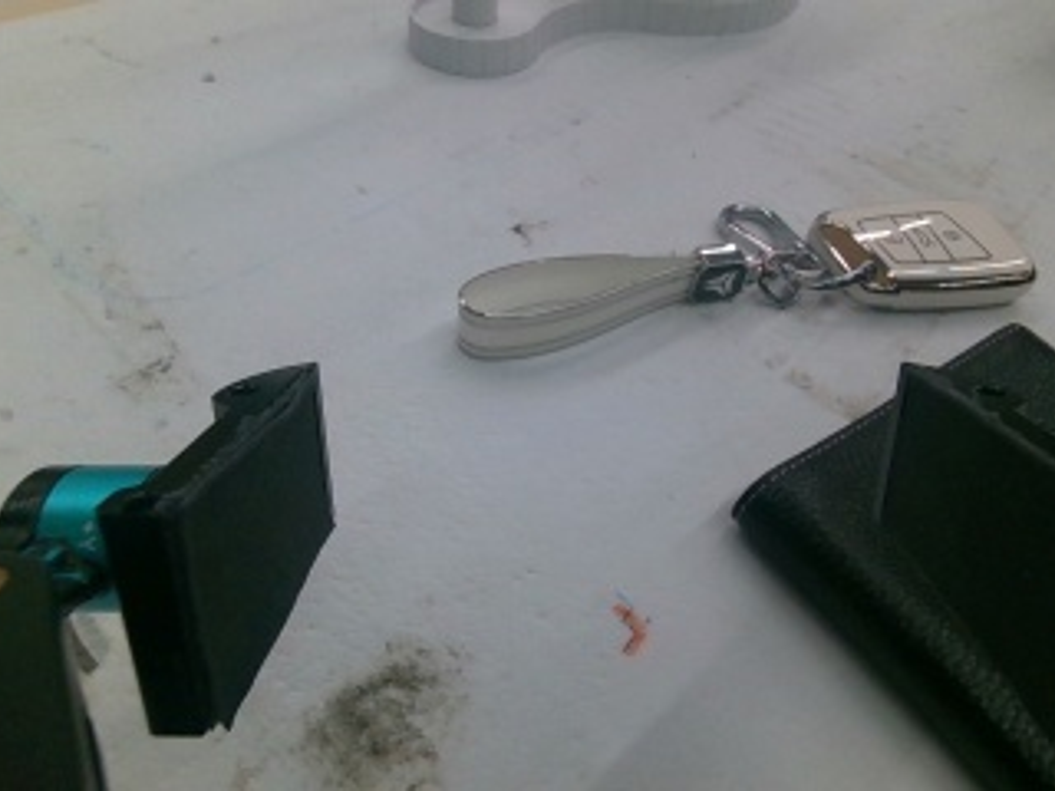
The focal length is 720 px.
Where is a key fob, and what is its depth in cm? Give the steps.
Pixel: (944, 258)
Edges: (819, 255), (1026, 255)
Apparent size = 1026 - 819 = 207 px
Actual size ≈ 6.9 cm
Depth = focal length * actual size / apparent size = 720 * 6.9 / 207 = 24.0 cm
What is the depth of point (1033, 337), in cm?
20.9
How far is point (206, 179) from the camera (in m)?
0.247
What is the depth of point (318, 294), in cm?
21.5
